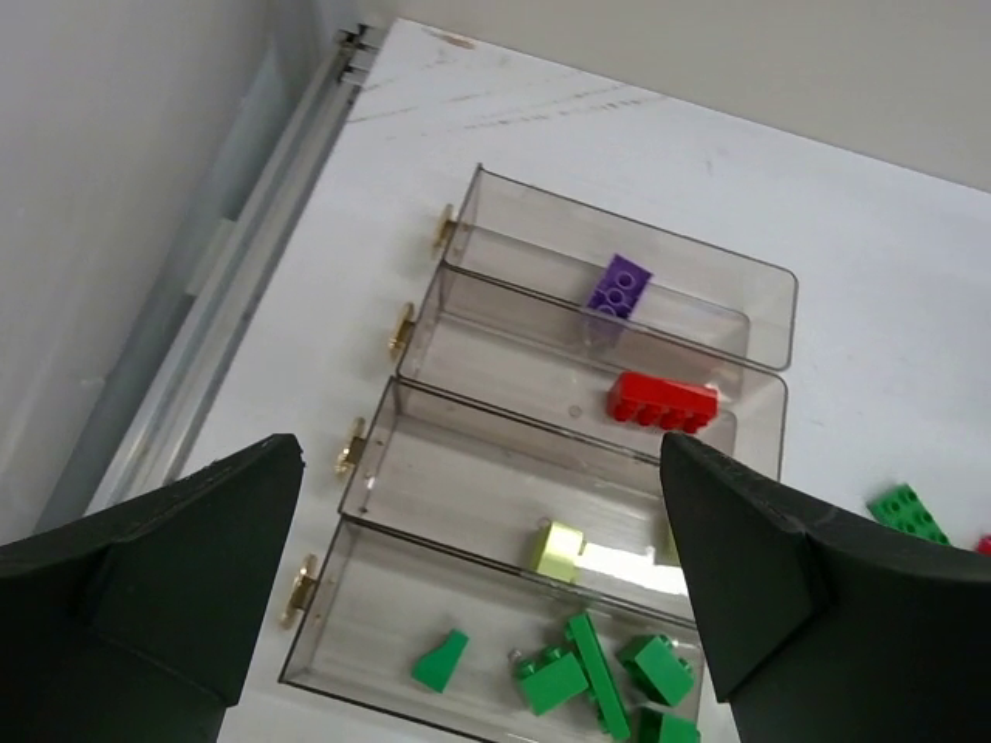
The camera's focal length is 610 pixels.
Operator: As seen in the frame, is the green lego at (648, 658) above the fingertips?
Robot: no
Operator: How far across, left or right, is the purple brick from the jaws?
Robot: 8.9 cm to the right
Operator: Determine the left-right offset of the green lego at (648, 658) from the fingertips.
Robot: 8.5 cm to the right
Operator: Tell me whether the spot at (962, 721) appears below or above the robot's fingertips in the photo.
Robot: below
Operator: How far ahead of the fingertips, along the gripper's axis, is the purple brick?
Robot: 23.3 cm
